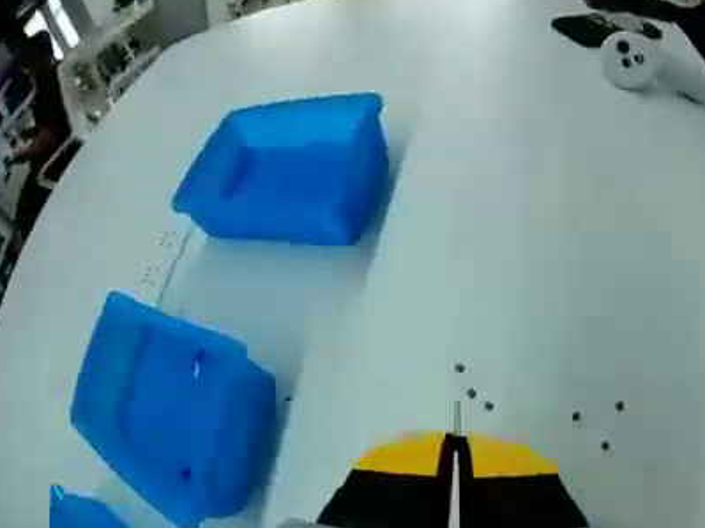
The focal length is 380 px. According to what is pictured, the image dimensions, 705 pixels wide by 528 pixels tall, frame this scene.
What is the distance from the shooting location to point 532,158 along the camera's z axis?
0.890 feet

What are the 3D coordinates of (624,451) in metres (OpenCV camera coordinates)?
(0.145, 0.109, 0.149)

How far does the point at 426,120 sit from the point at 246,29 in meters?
0.588

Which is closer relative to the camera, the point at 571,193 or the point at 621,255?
the point at 621,255

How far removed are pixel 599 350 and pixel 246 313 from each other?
248 mm

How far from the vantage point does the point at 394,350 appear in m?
0.229

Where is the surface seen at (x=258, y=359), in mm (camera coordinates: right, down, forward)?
(-69, 67, 258)

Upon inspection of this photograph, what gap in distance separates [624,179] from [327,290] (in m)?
0.249

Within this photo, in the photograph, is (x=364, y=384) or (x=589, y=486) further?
(x=364, y=384)

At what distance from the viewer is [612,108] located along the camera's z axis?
0.902 feet

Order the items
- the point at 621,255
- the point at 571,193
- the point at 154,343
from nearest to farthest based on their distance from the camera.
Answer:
the point at 621,255, the point at 571,193, the point at 154,343

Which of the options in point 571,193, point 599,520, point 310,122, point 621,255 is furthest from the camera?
point 310,122

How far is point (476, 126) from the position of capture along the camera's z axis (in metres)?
0.307

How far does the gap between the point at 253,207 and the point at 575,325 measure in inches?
9.22

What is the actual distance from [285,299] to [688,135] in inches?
15.59

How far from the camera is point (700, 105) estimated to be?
24.7cm

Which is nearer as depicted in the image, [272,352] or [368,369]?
[368,369]

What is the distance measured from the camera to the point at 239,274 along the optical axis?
30.3 cm

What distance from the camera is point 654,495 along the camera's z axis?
127 millimetres

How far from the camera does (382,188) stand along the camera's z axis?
0.299 meters

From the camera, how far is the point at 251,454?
0.212 m

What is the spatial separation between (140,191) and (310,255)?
31.3cm

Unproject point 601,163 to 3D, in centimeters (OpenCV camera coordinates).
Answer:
(19.9, -8.5, 24.8)
